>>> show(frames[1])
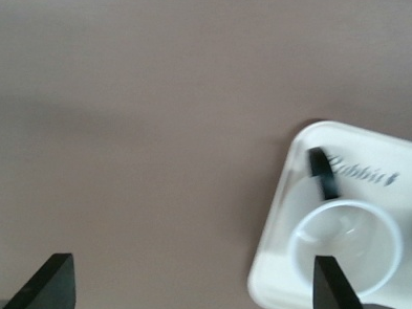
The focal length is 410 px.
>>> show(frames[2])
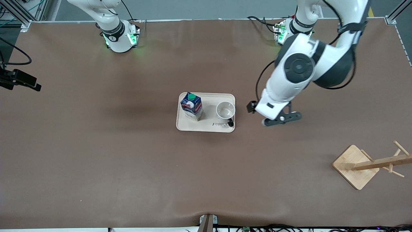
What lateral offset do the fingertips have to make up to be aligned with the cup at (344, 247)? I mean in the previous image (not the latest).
5.6 in right
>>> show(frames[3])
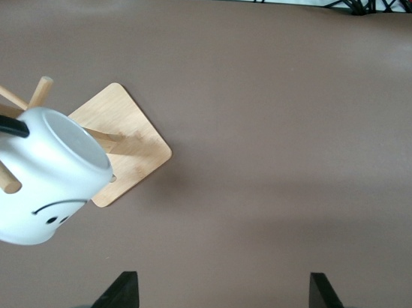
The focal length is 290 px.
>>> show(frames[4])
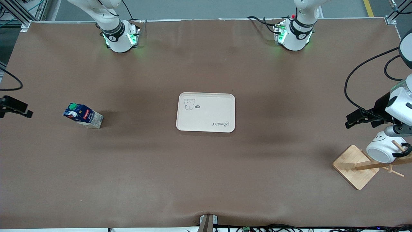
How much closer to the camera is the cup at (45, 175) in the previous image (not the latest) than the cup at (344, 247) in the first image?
8.3 in
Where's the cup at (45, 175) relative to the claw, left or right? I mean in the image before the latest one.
Left
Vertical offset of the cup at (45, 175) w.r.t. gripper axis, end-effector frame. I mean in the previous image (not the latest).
2.3 in up
